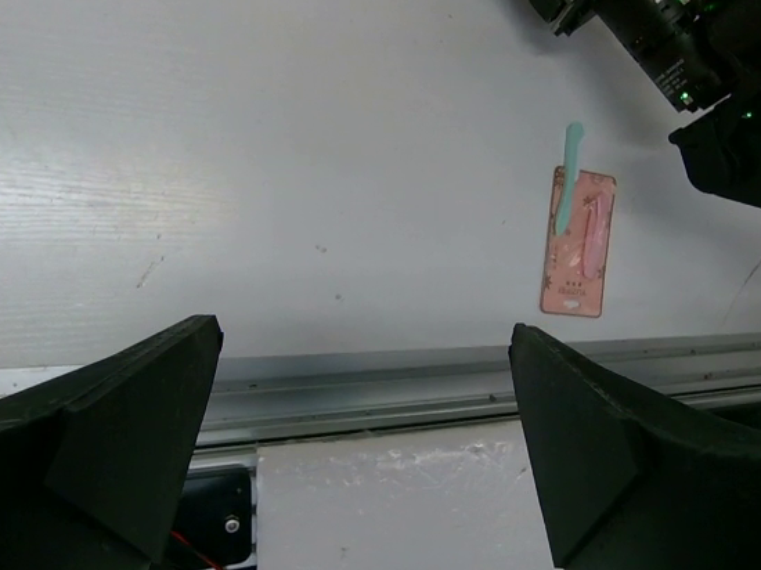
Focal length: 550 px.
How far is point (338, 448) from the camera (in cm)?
42.9
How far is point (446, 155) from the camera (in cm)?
45.5
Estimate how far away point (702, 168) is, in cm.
40.6
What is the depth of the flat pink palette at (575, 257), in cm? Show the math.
True span ≈ 13.5 cm
Opposite edges: (569, 314), (585, 170)
Apparent span = √((585 - 569)² + (314 - 170)²) = 145 px
Distance from the camera = focal length × true span / apparent span = 550 × 13.5 / 145 = 51.2 cm
